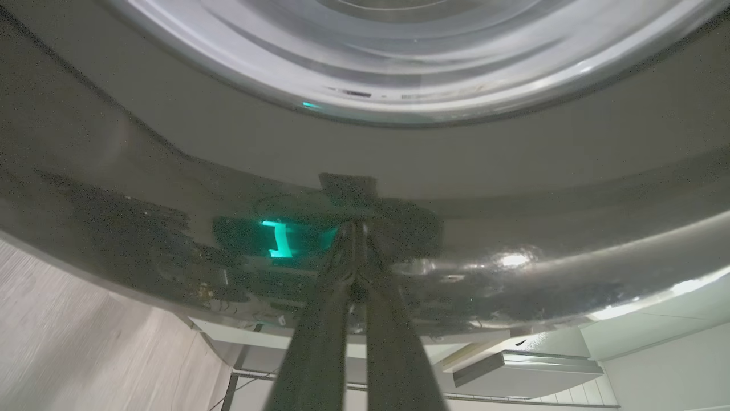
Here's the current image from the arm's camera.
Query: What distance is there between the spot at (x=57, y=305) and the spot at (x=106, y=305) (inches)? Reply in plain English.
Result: About 5.7 inches apart.
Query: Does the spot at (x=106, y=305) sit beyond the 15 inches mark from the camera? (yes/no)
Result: yes
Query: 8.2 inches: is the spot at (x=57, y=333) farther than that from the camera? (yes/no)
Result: yes
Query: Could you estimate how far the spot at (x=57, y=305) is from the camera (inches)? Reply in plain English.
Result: Approximately 19.4 inches.
